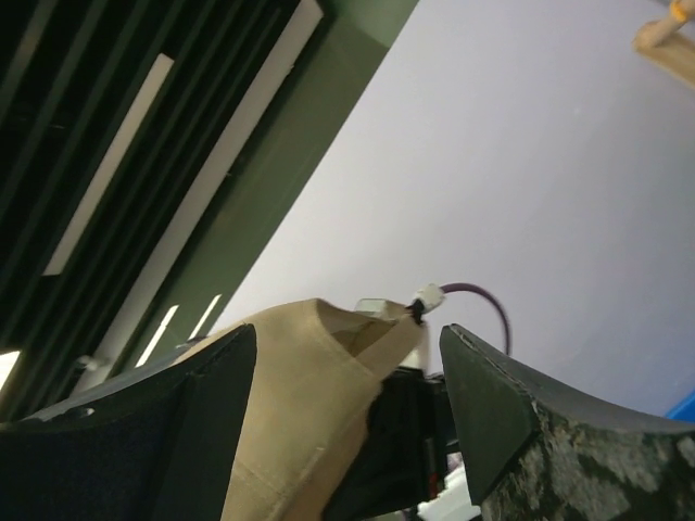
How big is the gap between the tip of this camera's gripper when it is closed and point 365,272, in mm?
720

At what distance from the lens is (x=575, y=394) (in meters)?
0.080

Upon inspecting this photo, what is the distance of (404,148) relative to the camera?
2.674 ft

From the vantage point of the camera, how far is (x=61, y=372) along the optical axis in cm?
256.9

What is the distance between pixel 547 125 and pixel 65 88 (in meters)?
1.633

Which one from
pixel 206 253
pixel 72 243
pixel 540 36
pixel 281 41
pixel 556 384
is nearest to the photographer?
pixel 556 384

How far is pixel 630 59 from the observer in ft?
2.279

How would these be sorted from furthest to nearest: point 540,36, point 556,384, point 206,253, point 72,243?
1. point 206,253
2. point 72,243
3. point 540,36
4. point 556,384

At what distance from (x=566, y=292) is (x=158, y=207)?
226.9 centimetres

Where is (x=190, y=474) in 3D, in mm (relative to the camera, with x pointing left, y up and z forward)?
(34, -44, 88)

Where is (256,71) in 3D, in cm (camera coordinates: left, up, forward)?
(51.9, 106.5, 231.6)

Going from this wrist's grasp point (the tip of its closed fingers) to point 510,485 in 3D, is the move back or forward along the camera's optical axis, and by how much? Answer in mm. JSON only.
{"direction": "back", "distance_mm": 64}

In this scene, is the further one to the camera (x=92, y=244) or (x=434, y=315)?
(x=92, y=244)

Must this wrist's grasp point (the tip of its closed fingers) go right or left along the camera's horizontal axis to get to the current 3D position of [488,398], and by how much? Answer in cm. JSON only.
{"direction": "right", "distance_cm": 3.3}

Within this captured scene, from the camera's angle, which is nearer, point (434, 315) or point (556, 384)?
point (556, 384)

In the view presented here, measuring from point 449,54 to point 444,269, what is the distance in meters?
0.397

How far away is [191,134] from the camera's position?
90.65 inches

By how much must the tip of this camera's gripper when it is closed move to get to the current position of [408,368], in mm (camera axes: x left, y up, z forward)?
(-46, -63, 185)

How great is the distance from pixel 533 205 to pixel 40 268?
2.122 metres

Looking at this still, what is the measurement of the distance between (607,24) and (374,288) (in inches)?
24.00

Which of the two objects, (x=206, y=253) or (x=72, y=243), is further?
(x=206, y=253)

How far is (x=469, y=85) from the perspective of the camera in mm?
769

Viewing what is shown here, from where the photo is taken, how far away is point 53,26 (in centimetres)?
140.3

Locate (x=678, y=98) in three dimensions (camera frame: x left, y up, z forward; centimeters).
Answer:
(-53.3, 27.3, 68.5)

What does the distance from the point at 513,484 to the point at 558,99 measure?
0.798 metres

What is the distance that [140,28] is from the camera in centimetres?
162.4

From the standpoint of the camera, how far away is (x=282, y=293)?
3.035 ft
